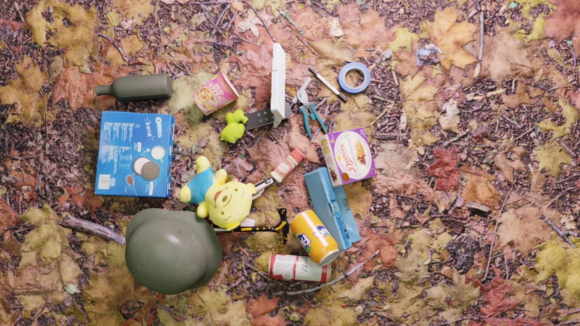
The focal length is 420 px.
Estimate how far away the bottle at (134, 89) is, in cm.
118.2
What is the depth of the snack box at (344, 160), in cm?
114.9
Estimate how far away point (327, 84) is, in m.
1.214
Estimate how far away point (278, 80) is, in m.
1.113
